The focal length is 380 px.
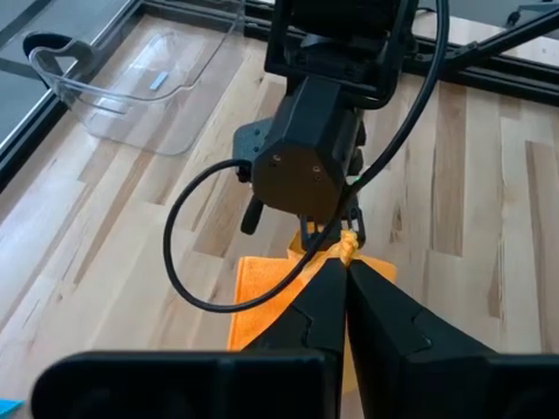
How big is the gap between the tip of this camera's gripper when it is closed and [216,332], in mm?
303

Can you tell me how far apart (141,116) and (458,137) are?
413mm

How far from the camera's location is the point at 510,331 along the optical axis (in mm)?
377

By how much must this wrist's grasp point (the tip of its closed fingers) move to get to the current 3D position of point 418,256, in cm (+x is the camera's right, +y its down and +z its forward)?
(14.0, 3.4, 31.3)

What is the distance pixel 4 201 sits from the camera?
1.497 feet

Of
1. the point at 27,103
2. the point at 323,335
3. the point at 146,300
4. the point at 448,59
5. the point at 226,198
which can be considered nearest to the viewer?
the point at 323,335

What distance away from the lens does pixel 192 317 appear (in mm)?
389

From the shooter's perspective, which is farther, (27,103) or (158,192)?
(27,103)

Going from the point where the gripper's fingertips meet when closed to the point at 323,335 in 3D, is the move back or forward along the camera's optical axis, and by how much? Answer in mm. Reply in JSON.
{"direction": "back", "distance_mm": 46}

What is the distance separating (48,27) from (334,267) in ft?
7.66

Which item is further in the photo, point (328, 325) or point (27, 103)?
point (27, 103)

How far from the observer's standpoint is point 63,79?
415mm

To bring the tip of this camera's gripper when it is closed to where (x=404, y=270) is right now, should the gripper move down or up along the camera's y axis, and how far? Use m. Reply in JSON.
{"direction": "down", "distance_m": 0.049}

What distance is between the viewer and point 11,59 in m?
1.82

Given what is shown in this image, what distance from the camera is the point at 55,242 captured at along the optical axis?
431 mm

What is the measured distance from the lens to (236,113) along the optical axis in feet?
1.74

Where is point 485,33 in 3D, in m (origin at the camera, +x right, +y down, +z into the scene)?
(0.361, -0.311, 0.628)

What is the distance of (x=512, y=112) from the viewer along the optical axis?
54.0 centimetres

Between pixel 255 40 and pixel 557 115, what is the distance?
48.8 centimetres

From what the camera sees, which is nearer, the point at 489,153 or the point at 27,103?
the point at 489,153

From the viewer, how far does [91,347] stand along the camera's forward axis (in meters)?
0.38

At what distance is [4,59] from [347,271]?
223.9 centimetres

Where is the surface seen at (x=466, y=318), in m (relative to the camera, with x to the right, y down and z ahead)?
(0.200, 0.117, 0.384)

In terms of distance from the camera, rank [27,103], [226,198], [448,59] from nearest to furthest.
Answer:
[226,198] → [448,59] → [27,103]

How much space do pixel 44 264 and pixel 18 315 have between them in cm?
5.4

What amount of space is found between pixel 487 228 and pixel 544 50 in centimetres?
39.9

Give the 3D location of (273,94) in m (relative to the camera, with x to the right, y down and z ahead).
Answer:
(-0.008, -0.166, 0.551)
